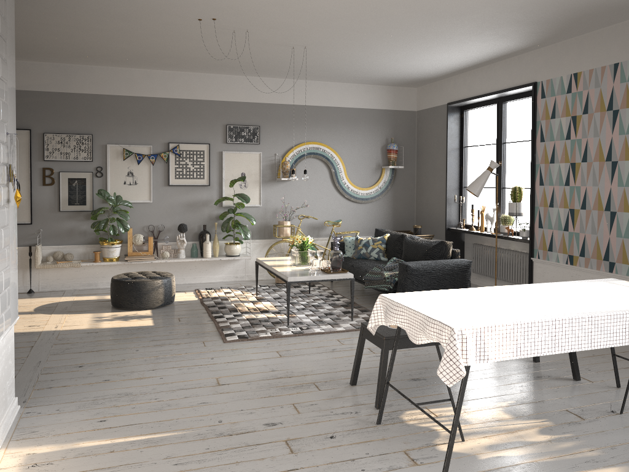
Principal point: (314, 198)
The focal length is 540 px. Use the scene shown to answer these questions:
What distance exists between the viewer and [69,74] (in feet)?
23.6

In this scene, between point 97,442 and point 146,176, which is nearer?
point 97,442

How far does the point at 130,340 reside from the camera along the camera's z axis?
500cm

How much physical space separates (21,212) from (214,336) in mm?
3606

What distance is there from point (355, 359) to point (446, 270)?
2413mm

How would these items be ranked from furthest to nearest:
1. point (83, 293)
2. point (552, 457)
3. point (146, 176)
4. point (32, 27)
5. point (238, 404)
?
point (146, 176)
point (83, 293)
point (32, 27)
point (238, 404)
point (552, 457)

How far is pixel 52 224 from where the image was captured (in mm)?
7185

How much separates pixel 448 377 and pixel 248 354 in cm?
245

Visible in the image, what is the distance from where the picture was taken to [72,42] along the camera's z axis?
607cm

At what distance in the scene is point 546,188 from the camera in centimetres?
612

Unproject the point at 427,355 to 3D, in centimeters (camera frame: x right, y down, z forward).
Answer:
(96, 133, 461)

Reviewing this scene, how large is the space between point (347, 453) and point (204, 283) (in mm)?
5125

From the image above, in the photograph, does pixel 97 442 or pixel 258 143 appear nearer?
pixel 97 442

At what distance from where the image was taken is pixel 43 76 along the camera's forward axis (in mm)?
7093

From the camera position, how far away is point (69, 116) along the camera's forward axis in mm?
7208

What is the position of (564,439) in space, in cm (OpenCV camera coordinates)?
(144, 138, 312)

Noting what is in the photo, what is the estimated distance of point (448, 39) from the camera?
584 cm

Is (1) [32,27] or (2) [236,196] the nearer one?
(1) [32,27]

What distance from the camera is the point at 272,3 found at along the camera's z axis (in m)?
4.70

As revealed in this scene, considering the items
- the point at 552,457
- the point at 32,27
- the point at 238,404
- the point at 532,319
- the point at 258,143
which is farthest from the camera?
the point at 258,143

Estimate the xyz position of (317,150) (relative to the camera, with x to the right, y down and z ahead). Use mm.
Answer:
(52, -732, 8304)

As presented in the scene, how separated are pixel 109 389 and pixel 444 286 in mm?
3611

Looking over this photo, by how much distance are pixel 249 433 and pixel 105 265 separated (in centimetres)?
493
